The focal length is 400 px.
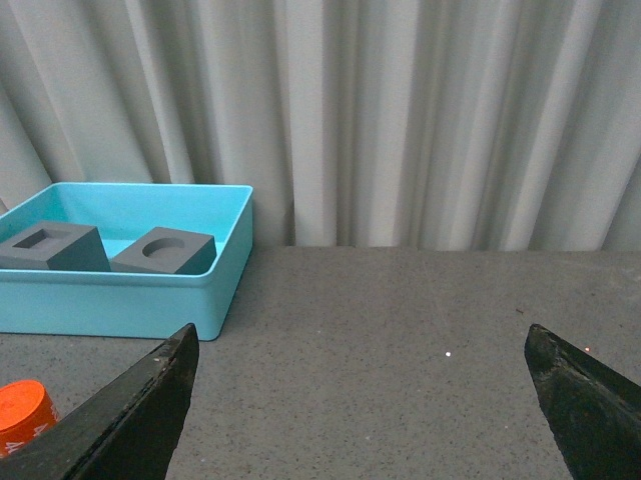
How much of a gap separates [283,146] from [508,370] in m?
0.434

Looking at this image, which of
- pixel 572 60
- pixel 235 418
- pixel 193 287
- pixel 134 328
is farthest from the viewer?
pixel 572 60

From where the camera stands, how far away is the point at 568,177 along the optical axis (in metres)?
0.602

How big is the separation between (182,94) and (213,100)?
51 mm

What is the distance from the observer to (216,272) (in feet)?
1.435

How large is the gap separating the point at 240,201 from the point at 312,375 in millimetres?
307

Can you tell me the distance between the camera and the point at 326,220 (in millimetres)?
639

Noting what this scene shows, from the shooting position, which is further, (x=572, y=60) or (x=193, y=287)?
(x=572, y=60)

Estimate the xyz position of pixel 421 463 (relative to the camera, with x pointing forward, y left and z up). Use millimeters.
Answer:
(339, -85, -188)

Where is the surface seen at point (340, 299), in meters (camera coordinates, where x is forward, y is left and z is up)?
(0.531, -0.025, -0.073)

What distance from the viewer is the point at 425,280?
1.866ft

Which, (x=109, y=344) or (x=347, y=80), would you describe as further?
(x=347, y=80)

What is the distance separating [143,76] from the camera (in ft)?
1.803

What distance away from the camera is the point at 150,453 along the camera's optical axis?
0.077 meters

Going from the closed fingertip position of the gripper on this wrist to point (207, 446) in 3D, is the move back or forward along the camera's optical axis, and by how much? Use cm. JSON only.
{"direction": "forward", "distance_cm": 25.4}

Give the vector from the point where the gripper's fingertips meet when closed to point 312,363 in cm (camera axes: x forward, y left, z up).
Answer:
(33.7, 1.7, -10.8)

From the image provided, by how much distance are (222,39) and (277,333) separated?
380 mm

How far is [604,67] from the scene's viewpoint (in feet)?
1.706

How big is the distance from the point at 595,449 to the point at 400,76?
1.711 feet

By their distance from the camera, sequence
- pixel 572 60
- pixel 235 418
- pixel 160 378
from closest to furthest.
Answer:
pixel 160 378, pixel 235 418, pixel 572 60

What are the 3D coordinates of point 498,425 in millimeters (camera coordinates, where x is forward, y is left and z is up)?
(369, -165, -169)

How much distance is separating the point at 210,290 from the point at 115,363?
5.42 inches

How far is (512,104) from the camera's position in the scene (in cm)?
56.1

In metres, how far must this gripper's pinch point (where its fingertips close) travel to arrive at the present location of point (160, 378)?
0.045

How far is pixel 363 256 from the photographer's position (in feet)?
2.043

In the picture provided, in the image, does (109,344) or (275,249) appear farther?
(275,249)

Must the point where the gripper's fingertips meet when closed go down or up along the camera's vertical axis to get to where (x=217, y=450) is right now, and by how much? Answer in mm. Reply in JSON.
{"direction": "down", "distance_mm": 160}
